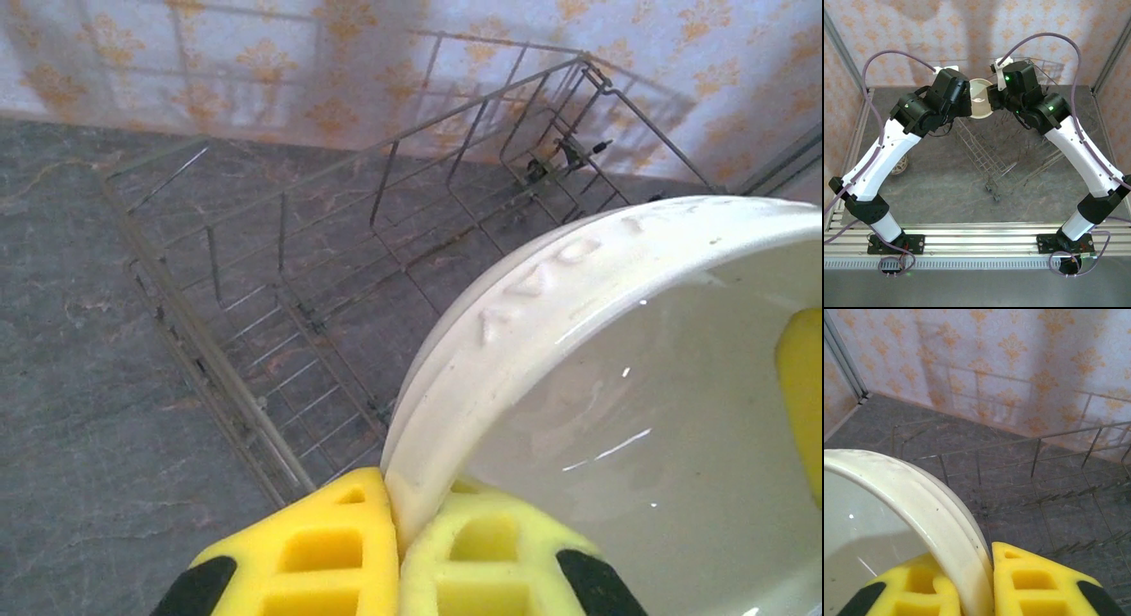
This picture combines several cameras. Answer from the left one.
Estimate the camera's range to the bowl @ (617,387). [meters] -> 0.133 m.
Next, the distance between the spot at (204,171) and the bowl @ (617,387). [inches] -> 21.0 in.
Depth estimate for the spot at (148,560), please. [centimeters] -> 39.1 cm.
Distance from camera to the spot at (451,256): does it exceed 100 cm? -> No.
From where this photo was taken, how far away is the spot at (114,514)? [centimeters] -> 39.9 cm.
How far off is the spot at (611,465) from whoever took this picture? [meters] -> 0.139 m.
